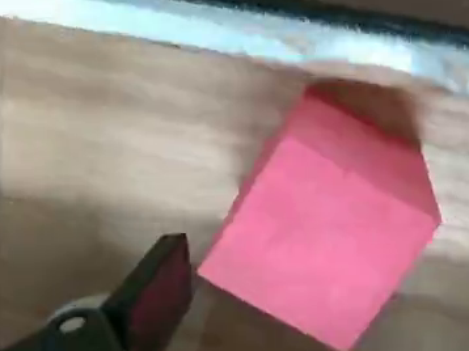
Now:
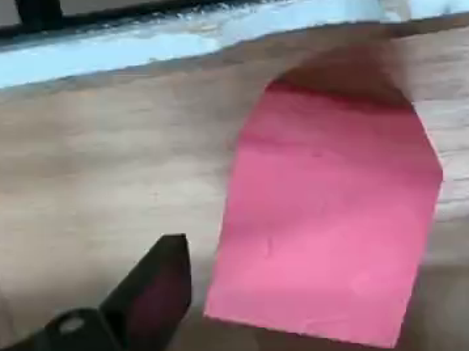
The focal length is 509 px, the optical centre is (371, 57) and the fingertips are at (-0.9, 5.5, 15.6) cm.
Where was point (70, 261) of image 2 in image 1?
[70, 178]
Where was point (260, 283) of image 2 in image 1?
[253, 261]
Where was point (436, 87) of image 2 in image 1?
[447, 138]
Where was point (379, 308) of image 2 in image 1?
[348, 315]
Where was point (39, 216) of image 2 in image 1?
[57, 131]
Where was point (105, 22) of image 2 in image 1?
out of view
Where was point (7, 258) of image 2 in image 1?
[15, 159]
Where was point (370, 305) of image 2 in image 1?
[342, 311]
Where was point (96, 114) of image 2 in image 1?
[143, 61]
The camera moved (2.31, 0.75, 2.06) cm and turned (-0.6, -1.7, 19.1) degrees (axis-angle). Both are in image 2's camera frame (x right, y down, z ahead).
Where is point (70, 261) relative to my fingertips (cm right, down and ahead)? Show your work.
Match in image 1: (70, 178)
Lens distortion: small
Without the rotation = (70, 178) rotated by (0.6, 1.7, -19.1) degrees = (145, 258)
Parallax in x = 145 - 70 = 75 px
Pixels from centre = 145 - 371 = -226 px
Depth = (focal length * move right - pixels from centre * move ahead) / parallax = (509 * 2.31 - (-226) * 2.06) / 75 = (1175.79 - (-465.56)) / 75 = 1641.35 / 75 = 21.9 cm
Right of the camera ~ -13.1 cm
Down from the camera ~ 8.9 cm
Offset = (right, down, depth) - fingertips = (-13.1, 8.9, 21.9) - (-0.9, 5.5, 15.6) = (-12.2, 3.4, 6.3) cm
Between the fingers? no
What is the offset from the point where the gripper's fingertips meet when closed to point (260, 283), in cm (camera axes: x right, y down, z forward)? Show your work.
Match in image 1: (253, 261)
Lens distortion: small
Without the rotation = (253, 261) rotated by (0.6, 1.7, -19.1) degrees = (341, 279)
Parallax in x = 341 - 260 = 81 px
Pixels from centre = 341 - 371 = -30 px
Depth = (focal length * move right - pixels from centre * move ahead) / parallax = (509 * 2.31 - (-30) * 2.06) / 81 = (1175.79 - (-61.8)) / 81 = 1237.59 / 81 = 15.3 cm
Right of the camera = (x - centre x) * depth / focal length = (260 - 371) * 15.3 / 509 = -3.3 cm
Down from the camera = (y - centre y) * depth / focal length = (283 - 57) * 15.3 / 509 = 6.8 cm
Offset = (right, down, depth) - fingertips = (-3.3, 6.8, 15.3) - (-0.9, 5.5, 15.6) = (-2.4, 1.3, -0.3) cm
Between the fingers? maybe
